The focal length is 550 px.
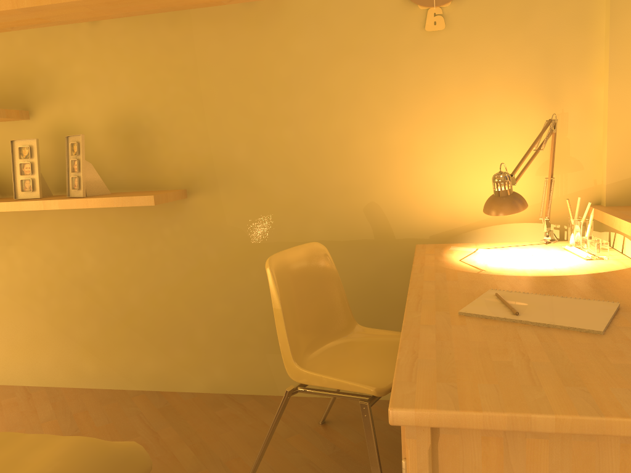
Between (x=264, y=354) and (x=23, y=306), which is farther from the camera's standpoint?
(x=23, y=306)

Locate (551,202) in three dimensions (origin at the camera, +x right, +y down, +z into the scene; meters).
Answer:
(0.87, -0.12, 2.01)

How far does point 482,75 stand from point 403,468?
1.66m

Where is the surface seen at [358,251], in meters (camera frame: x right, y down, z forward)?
(0.19, 0.06, 2.34)

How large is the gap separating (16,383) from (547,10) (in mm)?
3007

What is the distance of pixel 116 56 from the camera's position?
2.42m

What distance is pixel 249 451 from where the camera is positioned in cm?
208

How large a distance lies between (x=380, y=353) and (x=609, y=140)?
116 cm

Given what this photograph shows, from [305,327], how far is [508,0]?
4.70 ft

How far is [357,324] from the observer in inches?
80.3

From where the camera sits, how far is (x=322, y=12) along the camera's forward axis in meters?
2.21

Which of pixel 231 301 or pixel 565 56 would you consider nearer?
pixel 565 56

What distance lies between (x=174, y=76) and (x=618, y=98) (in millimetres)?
1773

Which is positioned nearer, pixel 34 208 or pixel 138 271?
pixel 34 208

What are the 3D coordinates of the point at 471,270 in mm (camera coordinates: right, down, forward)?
(481, 105, 1681)

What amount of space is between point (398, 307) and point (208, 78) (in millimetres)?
1279

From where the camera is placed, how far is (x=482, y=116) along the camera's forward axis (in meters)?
2.15

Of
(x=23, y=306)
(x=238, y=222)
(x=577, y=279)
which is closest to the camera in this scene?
(x=577, y=279)

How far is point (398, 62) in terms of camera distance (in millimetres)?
2179

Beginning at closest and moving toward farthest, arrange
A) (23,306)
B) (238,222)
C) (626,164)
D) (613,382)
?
(613,382), (626,164), (238,222), (23,306)

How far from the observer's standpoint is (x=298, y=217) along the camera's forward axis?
7.78ft

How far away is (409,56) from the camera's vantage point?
7.11 ft

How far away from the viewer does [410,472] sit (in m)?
0.87
